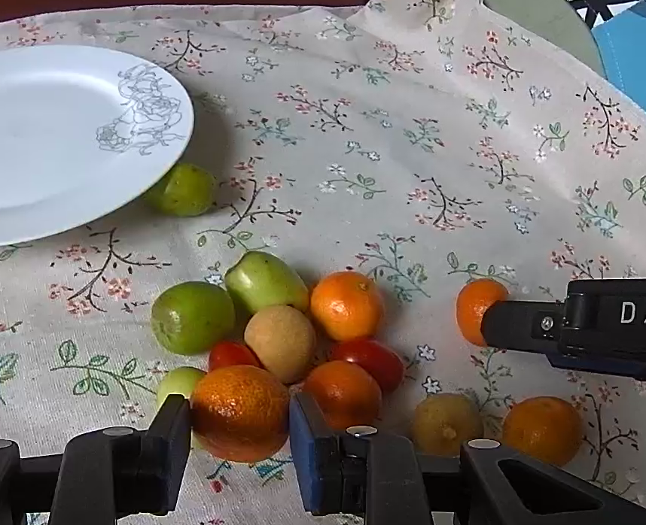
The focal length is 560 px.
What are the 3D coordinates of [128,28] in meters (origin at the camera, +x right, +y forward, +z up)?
(-0.149, 0.399, 0.188)

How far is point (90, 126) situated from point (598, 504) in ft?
1.025

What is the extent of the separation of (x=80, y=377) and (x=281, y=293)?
0.089 meters

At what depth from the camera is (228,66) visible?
40.0 centimetres

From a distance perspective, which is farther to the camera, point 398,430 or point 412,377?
point 412,377

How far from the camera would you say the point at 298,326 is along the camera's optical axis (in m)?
0.221

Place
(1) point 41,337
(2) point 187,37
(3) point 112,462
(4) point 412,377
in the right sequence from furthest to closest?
(2) point 187,37 > (4) point 412,377 > (1) point 41,337 > (3) point 112,462

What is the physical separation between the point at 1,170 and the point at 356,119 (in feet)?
0.788

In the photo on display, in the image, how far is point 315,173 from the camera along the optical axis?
34.0 centimetres

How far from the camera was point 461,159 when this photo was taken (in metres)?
0.398

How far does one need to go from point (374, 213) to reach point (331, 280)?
95mm

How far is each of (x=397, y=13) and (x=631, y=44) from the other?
0.234 metres

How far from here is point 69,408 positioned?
192 millimetres

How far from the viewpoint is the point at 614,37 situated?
0.345 metres

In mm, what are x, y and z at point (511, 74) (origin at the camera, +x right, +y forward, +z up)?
(160, 432, 155)

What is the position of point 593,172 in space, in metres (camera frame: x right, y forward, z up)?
(0.204, 0.383, 0.067)

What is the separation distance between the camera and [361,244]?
300 millimetres

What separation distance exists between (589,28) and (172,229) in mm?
329

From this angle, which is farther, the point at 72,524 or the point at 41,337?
the point at 41,337

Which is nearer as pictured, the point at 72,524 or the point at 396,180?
the point at 72,524

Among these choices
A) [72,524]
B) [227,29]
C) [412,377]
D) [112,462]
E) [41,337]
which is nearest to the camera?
[72,524]

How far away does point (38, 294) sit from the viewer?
8.86 inches

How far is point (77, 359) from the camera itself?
20.6 centimetres
